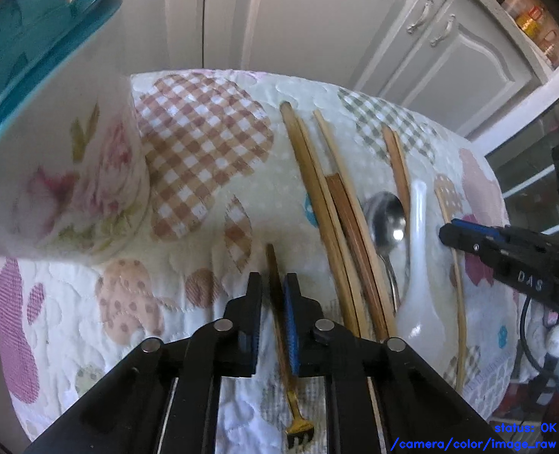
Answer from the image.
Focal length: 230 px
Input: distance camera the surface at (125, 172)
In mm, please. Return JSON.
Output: {"estimate_mm": 81}
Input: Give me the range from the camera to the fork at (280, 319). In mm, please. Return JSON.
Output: {"estimate_mm": 125}
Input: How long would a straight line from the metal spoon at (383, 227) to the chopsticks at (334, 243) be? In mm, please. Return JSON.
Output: {"estimate_mm": 35}
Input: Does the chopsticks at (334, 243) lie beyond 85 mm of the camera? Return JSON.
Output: {"estimate": true}
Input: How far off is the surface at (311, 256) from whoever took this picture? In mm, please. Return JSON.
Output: {"estimate_mm": 140}
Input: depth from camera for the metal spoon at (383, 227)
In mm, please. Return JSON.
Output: {"estimate_mm": 141}
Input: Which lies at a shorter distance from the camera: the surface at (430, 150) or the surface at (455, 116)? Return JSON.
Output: {"estimate": "surface at (430, 150)"}
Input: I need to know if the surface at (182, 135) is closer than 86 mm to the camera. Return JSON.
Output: {"estimate": false}
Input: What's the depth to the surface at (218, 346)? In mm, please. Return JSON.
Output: {"estimate_mm": 69}
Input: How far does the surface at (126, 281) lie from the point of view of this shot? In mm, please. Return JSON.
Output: {"estimate_mm": 111}
